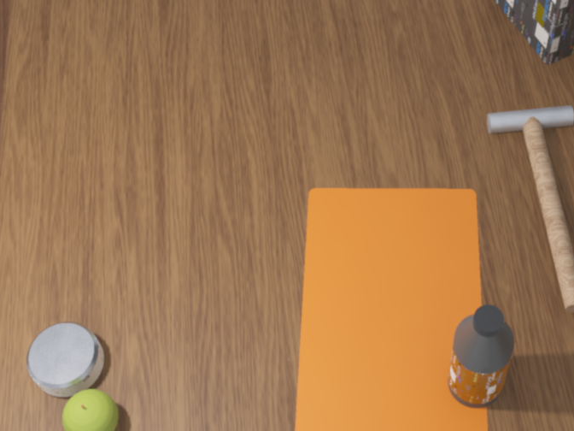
Input: Tell me whether the bottle at (480,357) is closer to the camera than the spot at (246,203). Yes or no?
Output: Yes
Input: Tell me whether the spot at (79,68) is closer to the camera than the can at (65,359). Yes or no?
Output: No
Input: distance camera the hammer at (547,190)
Use a full sentence.
Output: The distance between the camera and the hammer at (547,190) comes out to 120 cm.
Input: Looking at this photo, what's the depth of the spot at (49,284)? Use a full sentence.
Output: The z-distance from the camera to the spot at (49,284) is 122 cm.
Input: Report the depth value at the spot at (100,274). Use a full sentence.
Output: From the viewpoint of this photo, the spot at (100,274) is 122 cm away.
Input: Depth reading at the spot at (110,235)? Use a full sentence.
Output: The estimated depth of the spot at (110,235) from the camera is 125 cm.
Input: camera to the spot at (573,22) distance pls
Use a full sentence.
Output: The spot at (573,22) is at a depth of 128 cm.
